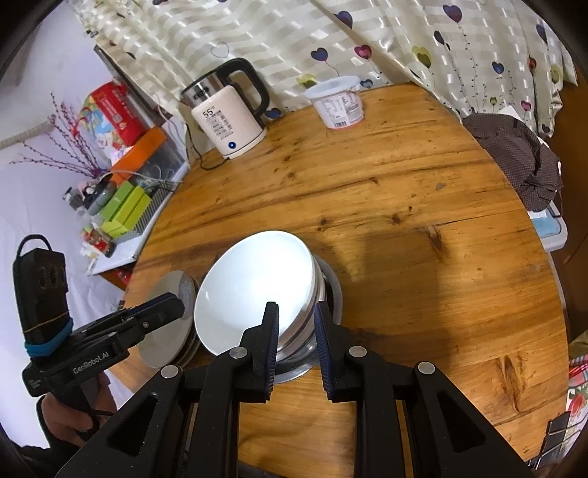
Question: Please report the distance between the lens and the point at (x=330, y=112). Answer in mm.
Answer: 368mm.

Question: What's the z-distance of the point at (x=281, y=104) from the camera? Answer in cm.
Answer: Somewhere near 57.1cm.

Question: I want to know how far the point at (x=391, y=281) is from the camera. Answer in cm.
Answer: The point at (x=391, y=281) sits about 19.7cm away.

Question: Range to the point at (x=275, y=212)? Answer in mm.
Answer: The depth is 334mm.

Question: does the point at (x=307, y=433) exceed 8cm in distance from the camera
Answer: Yes.

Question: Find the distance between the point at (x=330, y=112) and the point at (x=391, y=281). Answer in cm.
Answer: About 33.8cm.

